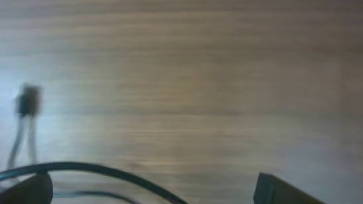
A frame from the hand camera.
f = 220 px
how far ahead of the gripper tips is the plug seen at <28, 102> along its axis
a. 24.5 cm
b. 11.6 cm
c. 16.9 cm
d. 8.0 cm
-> b.
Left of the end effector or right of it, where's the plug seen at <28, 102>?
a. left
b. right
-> a.
